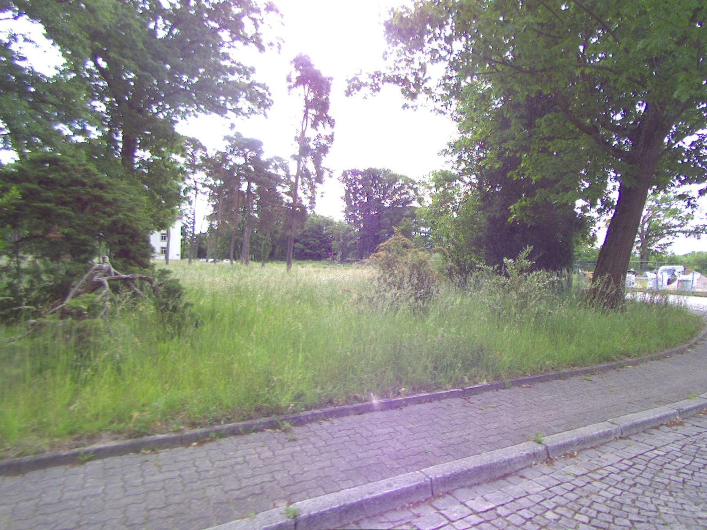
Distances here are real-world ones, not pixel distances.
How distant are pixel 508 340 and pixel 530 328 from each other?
0.72 meters

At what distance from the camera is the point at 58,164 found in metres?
9.49

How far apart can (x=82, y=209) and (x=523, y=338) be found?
29.6 ft

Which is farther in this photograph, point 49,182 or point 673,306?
point 673,306

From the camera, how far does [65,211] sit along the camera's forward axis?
911cm

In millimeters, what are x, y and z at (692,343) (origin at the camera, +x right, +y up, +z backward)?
(6433, -1436, -7957)

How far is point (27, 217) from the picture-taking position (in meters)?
8.87

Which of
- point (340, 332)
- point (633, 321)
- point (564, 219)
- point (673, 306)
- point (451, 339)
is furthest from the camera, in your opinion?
point (564, 219)

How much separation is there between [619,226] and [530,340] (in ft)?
22.3

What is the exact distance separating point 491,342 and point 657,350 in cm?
331

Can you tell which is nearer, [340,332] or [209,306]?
[340,332]

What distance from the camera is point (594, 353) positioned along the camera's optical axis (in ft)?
21.1

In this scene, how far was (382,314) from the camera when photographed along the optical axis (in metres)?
5.83

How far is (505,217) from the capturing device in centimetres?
1665

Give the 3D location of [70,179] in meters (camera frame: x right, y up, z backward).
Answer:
(-5.96, 1.73, -9.50)

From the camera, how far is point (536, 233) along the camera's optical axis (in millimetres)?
15739

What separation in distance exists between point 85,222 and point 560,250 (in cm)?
1446

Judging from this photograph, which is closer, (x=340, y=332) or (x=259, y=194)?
(x=340, y=332)

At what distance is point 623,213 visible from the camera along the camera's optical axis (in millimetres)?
10922

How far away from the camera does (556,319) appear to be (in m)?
7.49

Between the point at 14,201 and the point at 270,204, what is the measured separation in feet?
212

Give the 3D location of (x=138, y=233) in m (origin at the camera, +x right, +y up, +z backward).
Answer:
(-5.03, 0.70, -10.46)

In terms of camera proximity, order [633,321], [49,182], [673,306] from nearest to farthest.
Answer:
1. [633,321]
2. [49,182]
3. [673,306]
